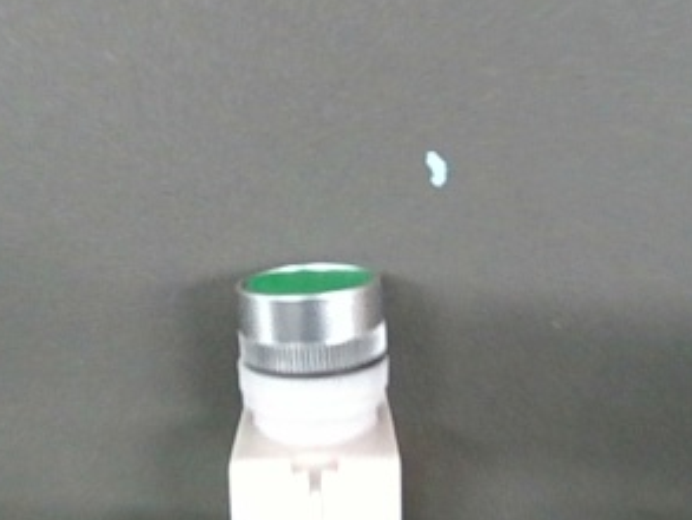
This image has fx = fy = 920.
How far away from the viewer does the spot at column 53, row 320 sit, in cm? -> The distance from the camera to the spot at column 53, row 320 is 18.9 cm.
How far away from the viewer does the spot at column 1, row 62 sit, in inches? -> In camera coordinates, the spot at column 1, row 62 has a depth of 7.0 in.
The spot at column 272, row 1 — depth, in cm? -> The spot at column 272, row 1 has a depth from the camera of 17.9 cm.
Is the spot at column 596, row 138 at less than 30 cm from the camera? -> yes
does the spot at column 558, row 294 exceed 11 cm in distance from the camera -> yes
